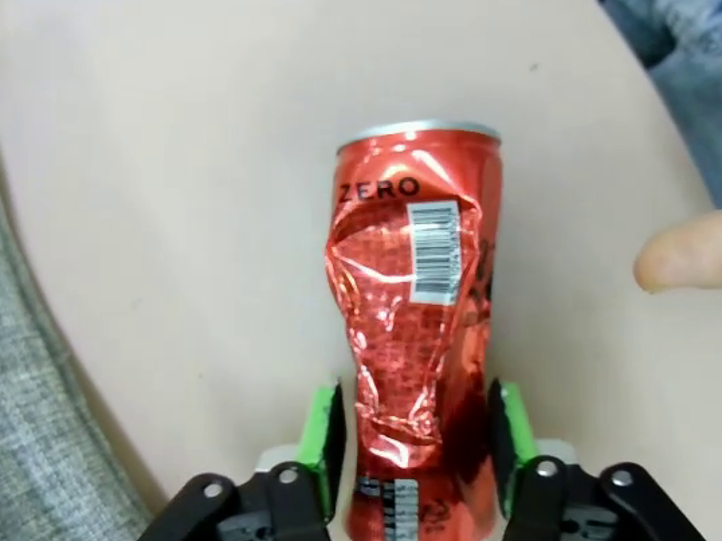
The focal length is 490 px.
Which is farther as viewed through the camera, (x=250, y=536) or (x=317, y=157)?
(x=317, y=157)

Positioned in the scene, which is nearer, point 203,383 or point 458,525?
point 458,525

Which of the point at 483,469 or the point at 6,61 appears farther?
the point at 6,61

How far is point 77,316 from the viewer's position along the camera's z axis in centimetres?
18.1

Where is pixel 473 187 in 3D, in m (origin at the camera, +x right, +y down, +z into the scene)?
(0.027, -0.020, 0.117)

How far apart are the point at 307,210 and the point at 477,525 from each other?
0.389 ft

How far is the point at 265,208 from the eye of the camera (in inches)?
6.95

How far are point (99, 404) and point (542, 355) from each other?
6.93 inches

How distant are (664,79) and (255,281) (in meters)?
0.196

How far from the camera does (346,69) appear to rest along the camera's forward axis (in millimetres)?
175

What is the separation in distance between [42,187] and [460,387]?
0.621 ft

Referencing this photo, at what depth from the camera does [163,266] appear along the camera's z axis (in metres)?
0.179

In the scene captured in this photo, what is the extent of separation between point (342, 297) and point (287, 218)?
62mm

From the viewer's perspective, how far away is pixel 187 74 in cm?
18.0

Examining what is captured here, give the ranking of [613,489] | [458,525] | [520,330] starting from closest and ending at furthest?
[613,489] < [458,525] < [520,330]

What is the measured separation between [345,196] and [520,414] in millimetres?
72

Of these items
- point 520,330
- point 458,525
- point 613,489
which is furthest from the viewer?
point 520,330

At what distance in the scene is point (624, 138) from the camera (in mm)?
168

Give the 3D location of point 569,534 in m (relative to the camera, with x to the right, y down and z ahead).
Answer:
(0.045, 0.058, 0.090)

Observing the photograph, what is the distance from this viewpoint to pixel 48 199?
183 millimetres

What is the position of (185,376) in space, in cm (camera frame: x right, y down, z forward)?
(-6.7, 4.0, 17.8)

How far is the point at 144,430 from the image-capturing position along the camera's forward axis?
17.9 cm

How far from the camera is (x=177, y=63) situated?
180 millimetres
